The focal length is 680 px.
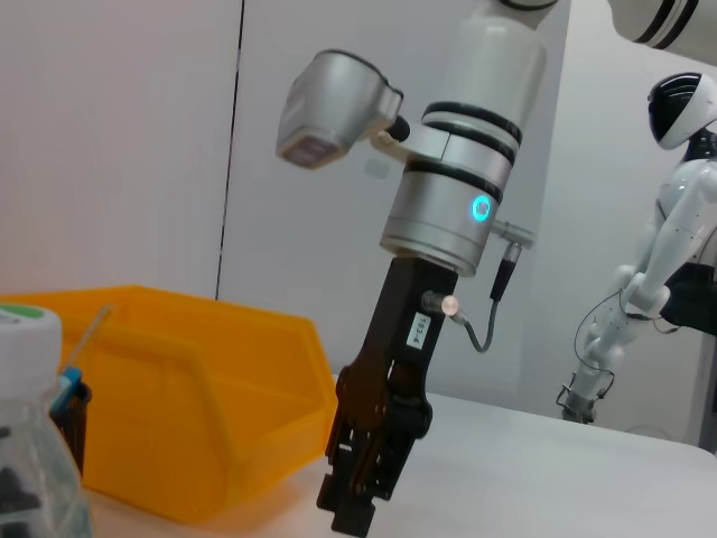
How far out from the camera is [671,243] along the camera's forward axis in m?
1.761

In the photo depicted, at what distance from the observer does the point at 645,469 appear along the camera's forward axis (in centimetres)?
62.8

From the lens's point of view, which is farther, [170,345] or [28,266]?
[28,266]

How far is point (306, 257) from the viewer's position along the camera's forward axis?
2.861 feet

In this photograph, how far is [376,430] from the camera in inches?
15.04

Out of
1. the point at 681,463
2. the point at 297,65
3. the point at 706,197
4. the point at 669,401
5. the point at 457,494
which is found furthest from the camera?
the point at 669,401

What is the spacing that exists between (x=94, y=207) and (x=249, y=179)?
268mm

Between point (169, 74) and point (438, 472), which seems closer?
point (438, 472)

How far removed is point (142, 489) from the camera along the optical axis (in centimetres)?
43.9

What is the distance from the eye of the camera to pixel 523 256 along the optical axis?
0.800 metres

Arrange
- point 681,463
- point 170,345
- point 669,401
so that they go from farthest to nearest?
point 669,401, point 681,463, point 170,345

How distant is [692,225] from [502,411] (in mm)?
1224

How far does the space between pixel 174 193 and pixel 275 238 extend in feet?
0.496

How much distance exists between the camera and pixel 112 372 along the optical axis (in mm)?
436

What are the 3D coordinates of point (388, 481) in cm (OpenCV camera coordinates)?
(2.1, 11.9, 38.8)

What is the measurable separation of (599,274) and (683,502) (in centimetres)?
213.6

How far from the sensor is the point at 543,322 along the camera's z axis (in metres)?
2.652

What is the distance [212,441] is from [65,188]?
1.045 ft

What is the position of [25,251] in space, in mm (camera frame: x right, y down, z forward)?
(-271, -17, 572)

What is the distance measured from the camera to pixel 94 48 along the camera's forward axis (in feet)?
2.044

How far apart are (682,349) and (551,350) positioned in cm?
47.8

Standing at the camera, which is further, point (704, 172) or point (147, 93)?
point (704, 172)

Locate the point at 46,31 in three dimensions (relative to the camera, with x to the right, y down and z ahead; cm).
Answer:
(-24.9, -19.7, 56.4)
